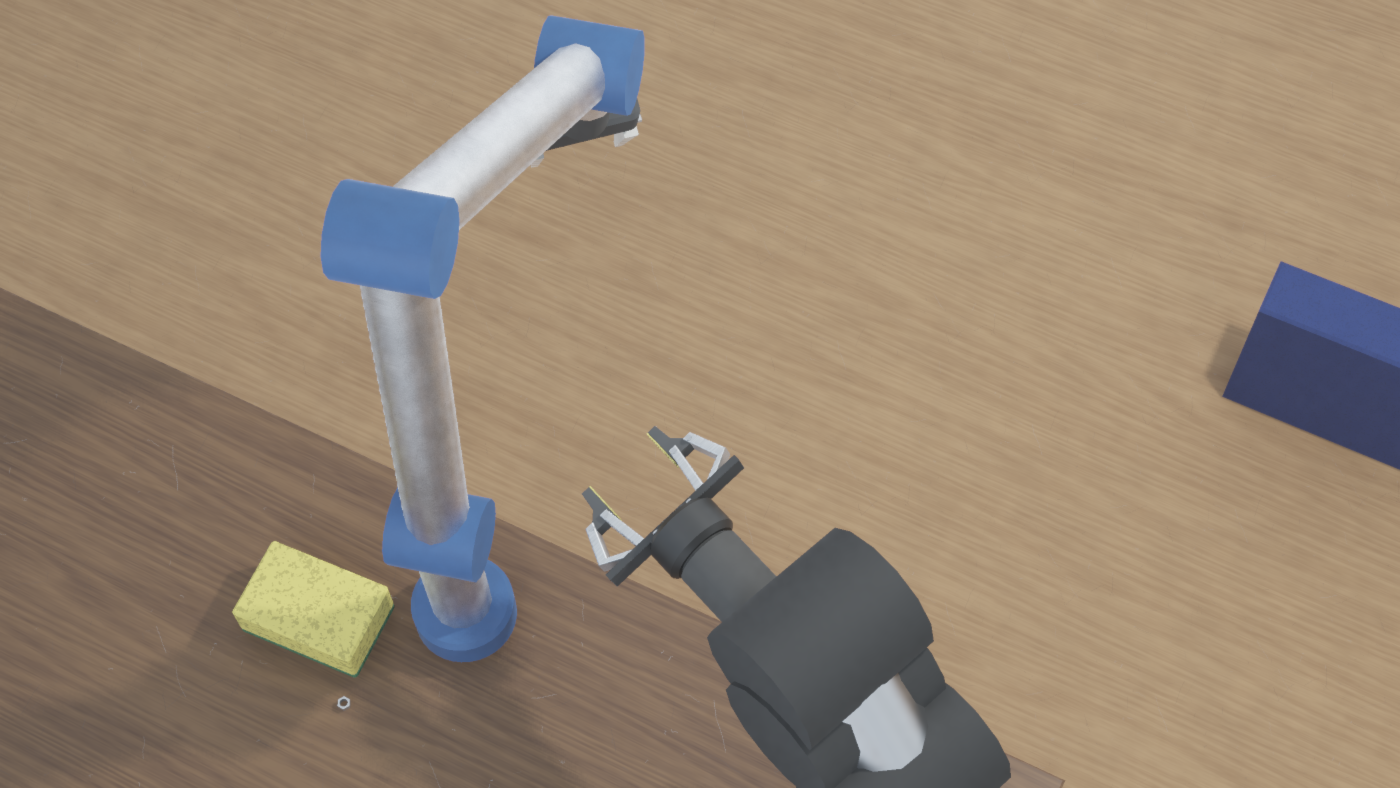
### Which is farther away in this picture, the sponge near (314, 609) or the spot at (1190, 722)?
the spot at (1190, 722)

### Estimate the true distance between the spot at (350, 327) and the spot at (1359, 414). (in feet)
around 4.2 ft

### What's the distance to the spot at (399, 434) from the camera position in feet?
around 4.9 ft

